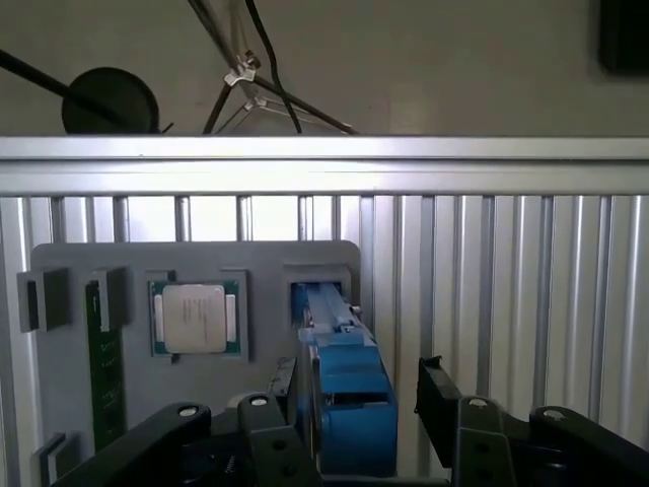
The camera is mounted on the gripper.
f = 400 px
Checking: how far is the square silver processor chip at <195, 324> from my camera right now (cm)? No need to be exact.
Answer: 25 cm
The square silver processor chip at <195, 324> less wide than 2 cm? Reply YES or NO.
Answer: NO
